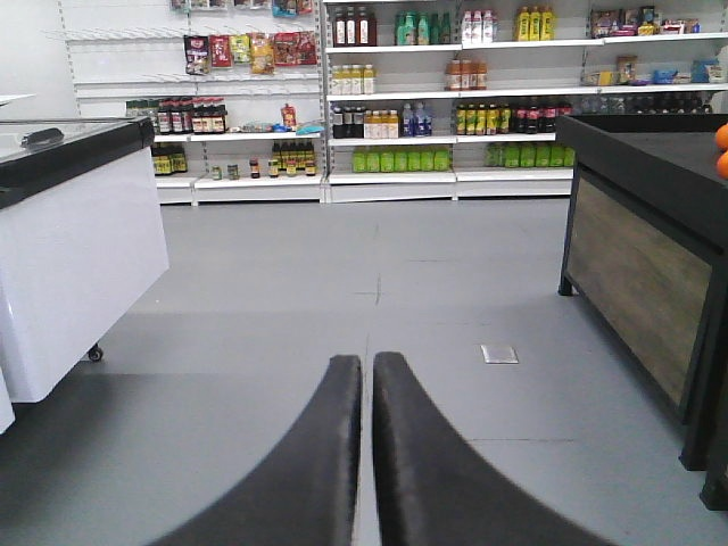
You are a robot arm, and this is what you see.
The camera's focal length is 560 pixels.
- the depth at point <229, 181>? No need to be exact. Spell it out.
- three hundred ninety-six centimetres
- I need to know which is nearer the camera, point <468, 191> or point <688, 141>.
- point <688, 141>
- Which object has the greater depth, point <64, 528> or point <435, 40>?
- point <435, 40>
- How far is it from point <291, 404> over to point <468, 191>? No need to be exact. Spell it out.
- two hundred forty-nine centimetres
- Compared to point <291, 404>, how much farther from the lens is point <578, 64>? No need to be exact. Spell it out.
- two hundred seventeen centimetres
